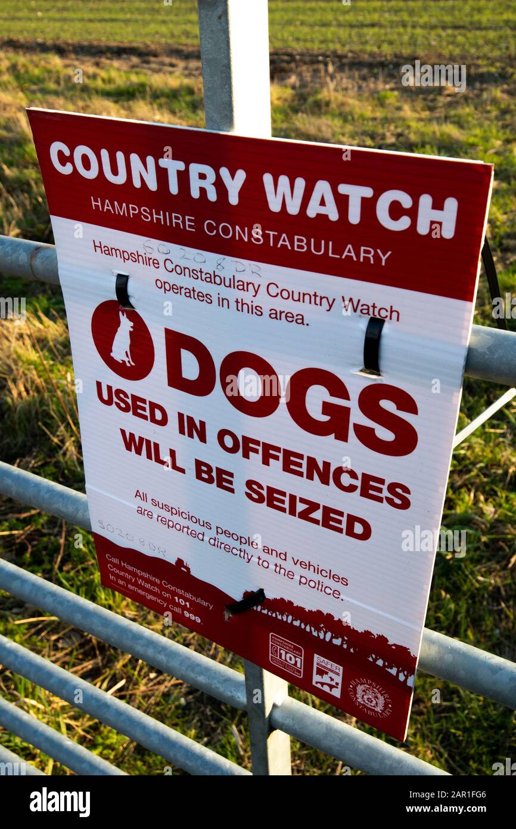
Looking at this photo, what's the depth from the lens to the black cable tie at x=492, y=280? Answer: approx. 80.8cm
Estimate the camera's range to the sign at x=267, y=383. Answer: approx. 83.0cm
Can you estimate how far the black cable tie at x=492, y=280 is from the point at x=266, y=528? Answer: approx. 25.2cm
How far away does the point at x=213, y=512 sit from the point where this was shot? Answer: approx. 92.3cm
